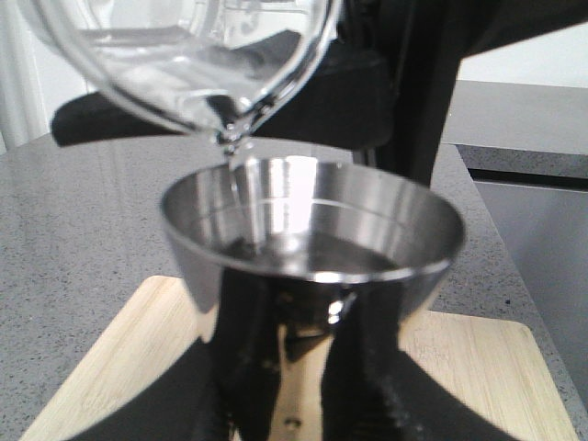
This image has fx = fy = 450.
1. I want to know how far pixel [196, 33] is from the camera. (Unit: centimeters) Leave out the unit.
9.8
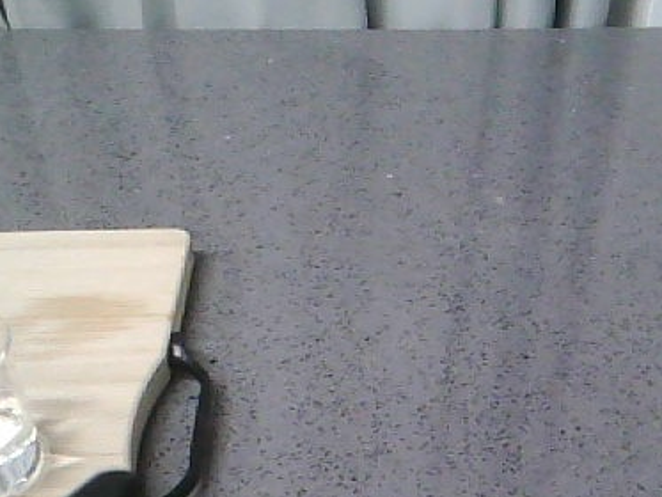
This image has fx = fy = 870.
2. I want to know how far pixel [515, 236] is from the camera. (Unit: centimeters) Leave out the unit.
48.8
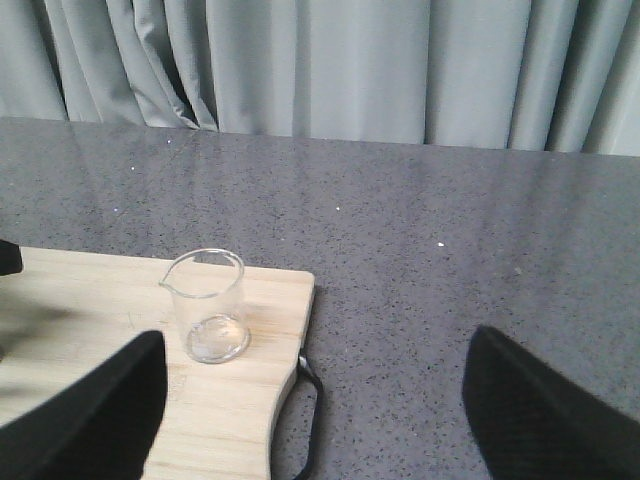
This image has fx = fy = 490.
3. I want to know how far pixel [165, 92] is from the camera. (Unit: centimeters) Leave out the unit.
67.7
